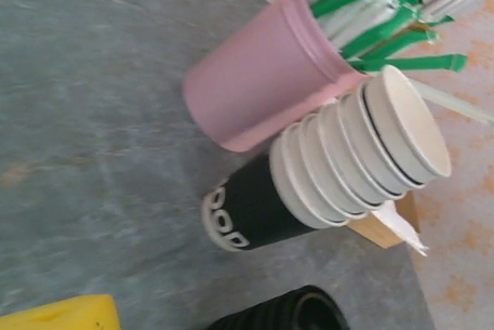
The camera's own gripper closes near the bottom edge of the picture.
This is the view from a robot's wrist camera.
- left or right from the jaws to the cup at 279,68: left
